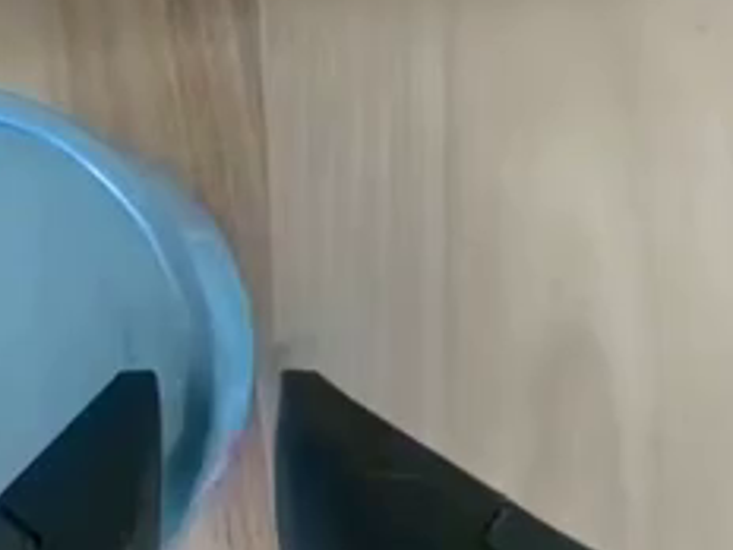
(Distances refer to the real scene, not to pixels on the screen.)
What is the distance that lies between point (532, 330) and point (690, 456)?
0.02 meters

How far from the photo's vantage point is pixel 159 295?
0.12 metres

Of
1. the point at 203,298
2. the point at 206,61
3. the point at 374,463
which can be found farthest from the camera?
the point at 206,61

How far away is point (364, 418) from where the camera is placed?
0.09m

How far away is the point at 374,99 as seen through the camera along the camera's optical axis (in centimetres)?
13.8

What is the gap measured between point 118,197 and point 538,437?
0.06 m

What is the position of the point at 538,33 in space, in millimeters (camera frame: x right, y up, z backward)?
(21, 31, -137)

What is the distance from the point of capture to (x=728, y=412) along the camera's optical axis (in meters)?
0.14

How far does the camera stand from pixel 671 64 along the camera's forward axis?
0.14 meters

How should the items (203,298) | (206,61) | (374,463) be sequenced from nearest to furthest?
(374,463), (203,298), (206,61)

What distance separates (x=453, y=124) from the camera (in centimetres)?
13.8

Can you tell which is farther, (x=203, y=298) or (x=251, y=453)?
(x=251, y=453)

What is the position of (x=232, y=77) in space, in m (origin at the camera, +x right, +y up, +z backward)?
(-0.018, 0.027, -0.139)

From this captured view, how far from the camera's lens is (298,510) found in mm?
104

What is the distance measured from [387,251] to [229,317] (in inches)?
0.98

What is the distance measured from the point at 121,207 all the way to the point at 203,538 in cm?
5.0

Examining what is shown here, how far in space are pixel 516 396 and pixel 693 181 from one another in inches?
1.34

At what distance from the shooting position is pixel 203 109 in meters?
0.14

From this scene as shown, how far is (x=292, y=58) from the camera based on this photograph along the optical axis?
13.9 centimetres

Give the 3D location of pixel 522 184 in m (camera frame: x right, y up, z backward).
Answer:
(0.019, 0.012, -0.137)

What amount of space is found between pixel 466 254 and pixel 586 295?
15 millimetres

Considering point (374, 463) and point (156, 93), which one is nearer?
point (374, 463)

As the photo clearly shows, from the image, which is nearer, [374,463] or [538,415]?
[374,463]
